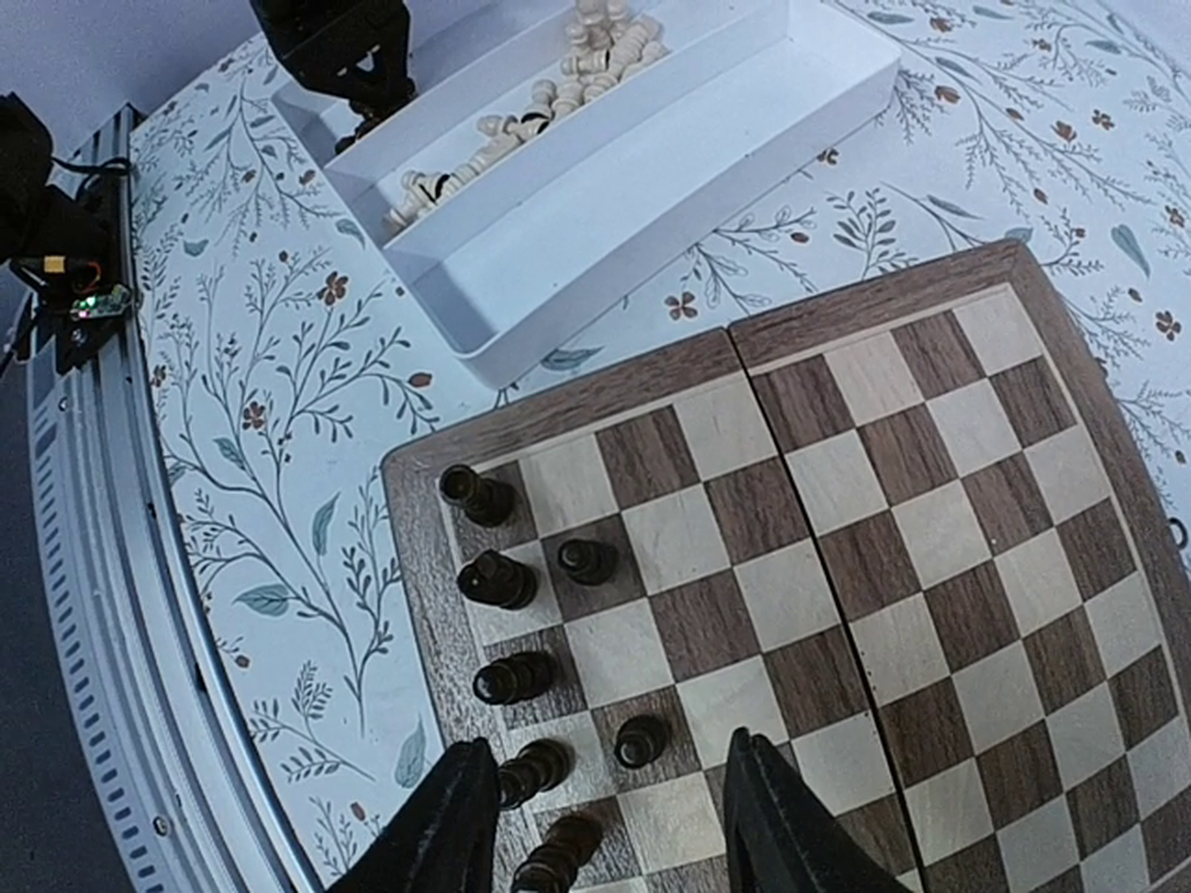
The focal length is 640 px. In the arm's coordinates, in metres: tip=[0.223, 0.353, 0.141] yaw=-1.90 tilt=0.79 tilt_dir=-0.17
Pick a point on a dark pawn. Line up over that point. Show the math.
Dark pawn: pixel (486, 501)
Where the gripper would land: (662, 711)
Offset right in the image ≈ -0.054 m
Offset up in the image ≈ 0.070 m
Image right, in the arm's axes = (cos(yaw), sin(yaw)) = (cos(-1.90), sin(-1.90)) = (-0.323, -0.946)
Image up, in the arm's axes = (-sin(yaw), cos(yaw)) = (0.946, -0.323)
Move = offset right × image right + offset up × image up = -0.054 × (-0.323, -0.946) + 0.070 × (0.946, -0.323) = (0.084, 0.028) m
Goal = tip + move = (0.223, 0.353) + (0.084, 0.028) = (0.307, 0.381) m
Length of the move = √(0.084² + 0.028²) = 0.089 m
Lined up to begin with (within 0.02 m)? 0.089 ≥ 0.02, so no
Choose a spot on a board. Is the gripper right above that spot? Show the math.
Board: pixel (896, 562)
Where the gripper would land: (662, 711)
Offset right in the image ≈ 0.080 m
Offset up in the image ≈ 0.043 m
Image right, in the arm's axes = (cos(yaw), sin(yaw)) = (cos(-1.90), sin(-1.90)) = (-0.323, -0.946)
Image up, in the arm's axes = (-sin(yaw), cos(yaw)) = (0.946, -0.323)
Move = offset right × image right + offset up × image up = 0.080 × (-0.323, -0.946) + 0.043 × (0.946, -0.323) = (0.015, -0.090) m
Goal = tip + move = (0.223, 0.353) + (0.015, -0.090) = (0.238, 0.263) m
Length of the move = √(0.015² + (-0.090)²) = 0.091 m
Lined up (within 0.02 m)? 0.091 ≥ 0.02, so no
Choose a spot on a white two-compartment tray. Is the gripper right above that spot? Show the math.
White two-compartment tray: pixel (763, 82)
Where the gripper would land: (662, 711)
Offset right in the image ≈ 0.073 m
Offset up in the image ≈ 0.297 m
Image right, in the arm's axes = (cos(yaw), sin(yaw)) = (cos(-1.90), sin(-1.90)) = (-0.323, -0.946)
Image up, in the arm's axes = (-sin(yaw), cos(yaw)) = (0.946, -0.323)
Move = offset right × image right + offset up × image up = 0.073 × (-0.323, -0.946) + 0.297 × (0.946, -0.323) = (0.257, -0.165) m
Goal = tip + move = (0.223, 0.353) + (0.257, -0.165) = (0.480, 0.188) m
Length of the move = √(0.257² + (-0.165)²) = 0.305 m
Lined up (within 0.02 m)? 0.305 ≥ 0.02, so no
